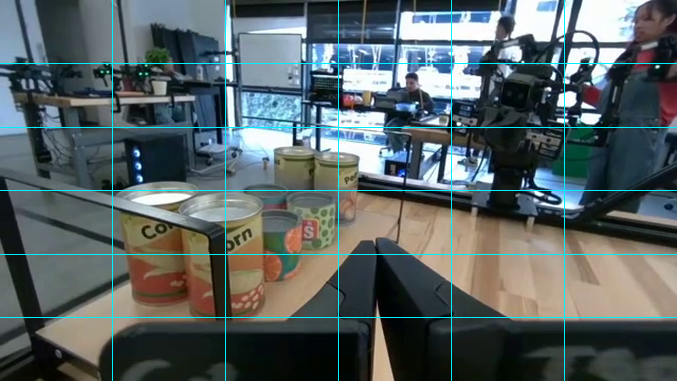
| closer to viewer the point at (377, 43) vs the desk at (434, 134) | The desk at (434, 134). |
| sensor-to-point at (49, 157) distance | 290 cm. |
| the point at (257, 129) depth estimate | 462 cm. |
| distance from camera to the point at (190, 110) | 361 cm. |
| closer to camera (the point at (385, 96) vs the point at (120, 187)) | The point at (120, 187). |
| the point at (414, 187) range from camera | 82 cm. |
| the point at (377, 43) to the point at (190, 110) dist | 226 cm. |
